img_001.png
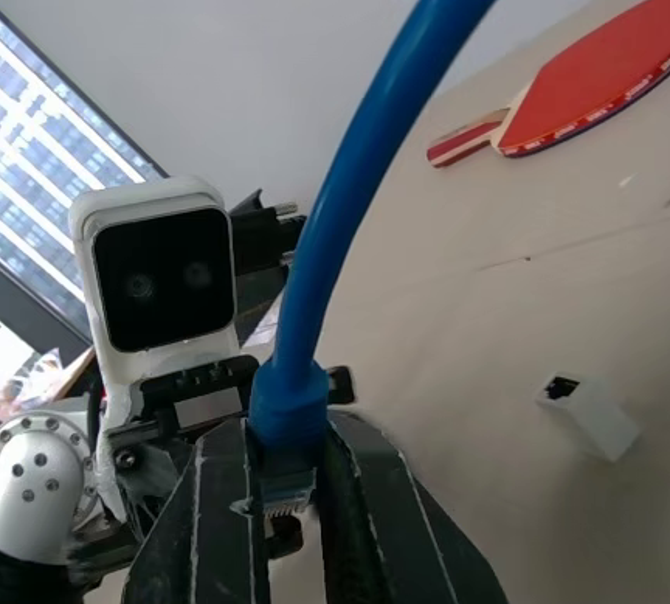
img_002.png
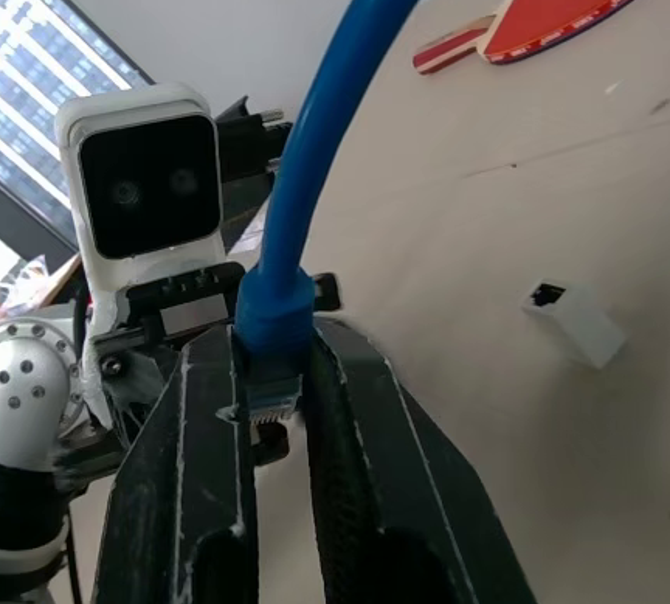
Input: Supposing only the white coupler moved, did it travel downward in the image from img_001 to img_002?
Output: no
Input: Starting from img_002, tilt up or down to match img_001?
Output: up
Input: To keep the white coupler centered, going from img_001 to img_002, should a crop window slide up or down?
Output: up
